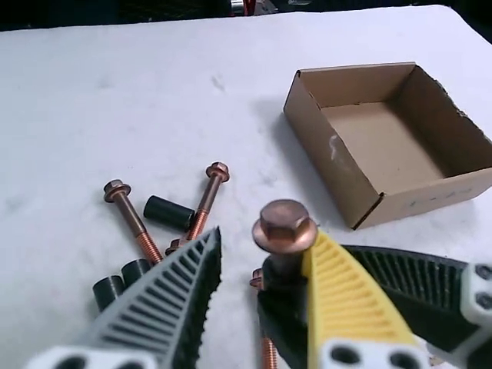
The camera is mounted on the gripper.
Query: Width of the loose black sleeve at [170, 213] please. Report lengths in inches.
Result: 0.7 in
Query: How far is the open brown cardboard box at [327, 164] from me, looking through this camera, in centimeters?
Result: 30.2 cm
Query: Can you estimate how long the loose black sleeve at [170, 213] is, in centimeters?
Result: 3.6 cm
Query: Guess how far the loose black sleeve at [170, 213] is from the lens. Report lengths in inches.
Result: 10.0 in
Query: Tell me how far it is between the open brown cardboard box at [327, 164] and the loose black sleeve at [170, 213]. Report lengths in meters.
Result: 0.140 m
